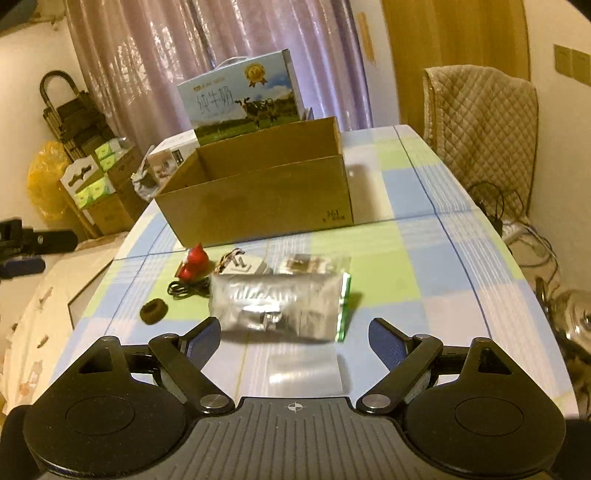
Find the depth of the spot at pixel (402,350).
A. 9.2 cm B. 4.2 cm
A
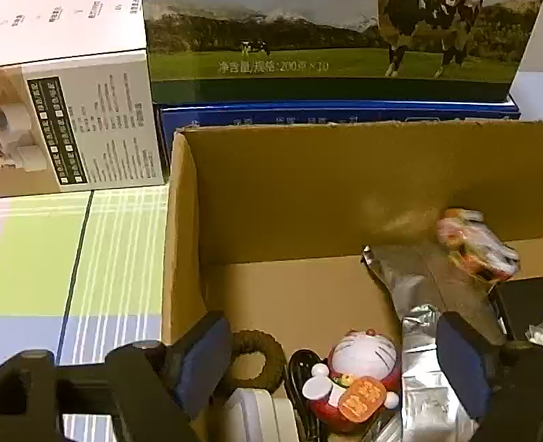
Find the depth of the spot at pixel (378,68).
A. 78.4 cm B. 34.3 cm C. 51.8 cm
B
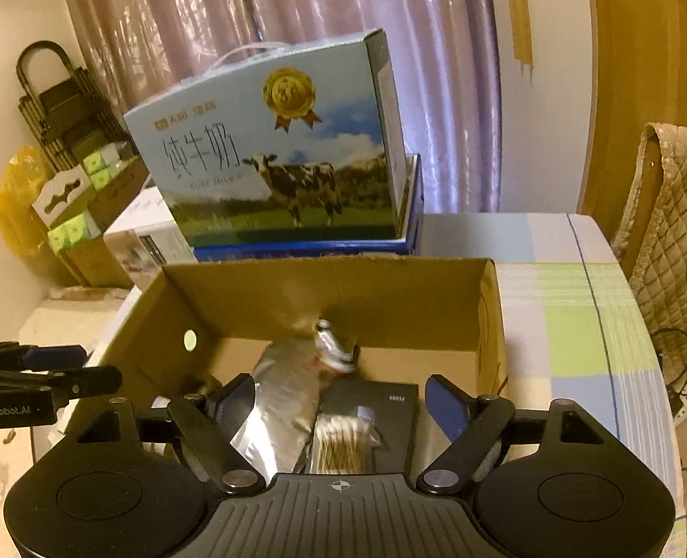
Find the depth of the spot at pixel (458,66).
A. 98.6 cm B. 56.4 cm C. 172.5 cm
A
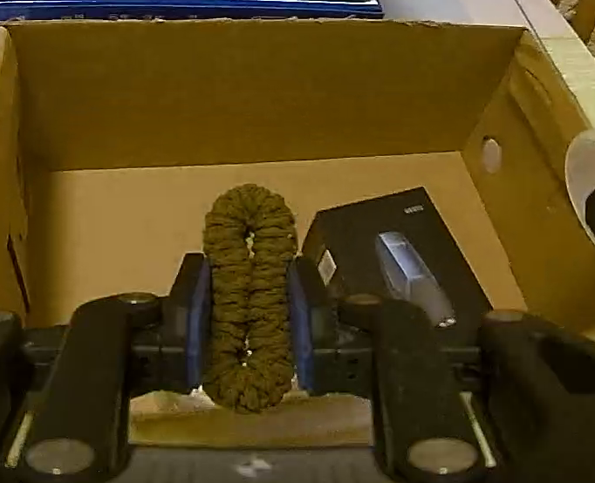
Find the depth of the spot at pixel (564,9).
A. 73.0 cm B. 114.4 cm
A
